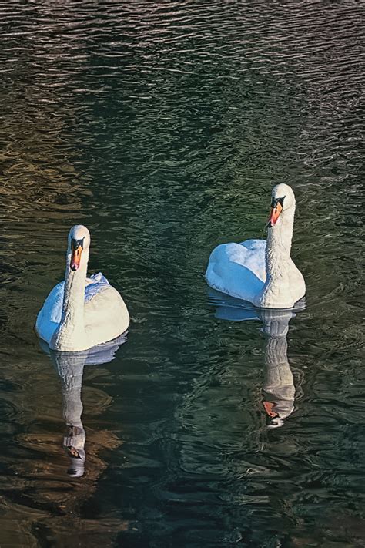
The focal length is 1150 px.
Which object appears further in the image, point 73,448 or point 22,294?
point 22,294

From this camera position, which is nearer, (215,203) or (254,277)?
(254,277)

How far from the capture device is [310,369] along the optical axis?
12.5 metres

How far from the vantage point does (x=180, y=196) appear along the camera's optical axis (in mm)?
18031

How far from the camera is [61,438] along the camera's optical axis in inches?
428

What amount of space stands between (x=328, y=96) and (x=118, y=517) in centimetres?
1592

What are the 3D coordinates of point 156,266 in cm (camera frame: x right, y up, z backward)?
(-34, 10, -1521)

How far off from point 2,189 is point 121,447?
8.53m

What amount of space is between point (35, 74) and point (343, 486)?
1713cm

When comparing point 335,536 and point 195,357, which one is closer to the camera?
point 335,536

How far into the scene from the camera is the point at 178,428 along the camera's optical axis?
36.2 ft

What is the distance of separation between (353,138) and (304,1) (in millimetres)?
14645

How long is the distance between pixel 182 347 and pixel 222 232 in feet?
13.4

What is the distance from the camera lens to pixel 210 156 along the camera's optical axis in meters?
20.1

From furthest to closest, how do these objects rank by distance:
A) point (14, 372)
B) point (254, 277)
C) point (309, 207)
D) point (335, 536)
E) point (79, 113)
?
point (79, 113)
point (309, 207)
point (254, 277)
point (14, 372)
point (335, 536)

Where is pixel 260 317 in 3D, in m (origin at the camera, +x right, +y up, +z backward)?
(0.97, -0.53, -14.22)

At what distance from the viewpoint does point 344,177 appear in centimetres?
1891

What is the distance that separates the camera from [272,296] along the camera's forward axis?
46.8 ft

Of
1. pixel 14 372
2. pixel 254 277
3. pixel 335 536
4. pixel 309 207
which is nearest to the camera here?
pixel 335 536

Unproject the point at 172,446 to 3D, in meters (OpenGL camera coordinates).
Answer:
(-0.10, -1.60, -10.67)

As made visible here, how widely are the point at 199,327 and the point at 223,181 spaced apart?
570cm

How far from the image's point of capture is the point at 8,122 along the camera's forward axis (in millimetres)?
21938

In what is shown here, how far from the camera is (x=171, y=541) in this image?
915 centimetres
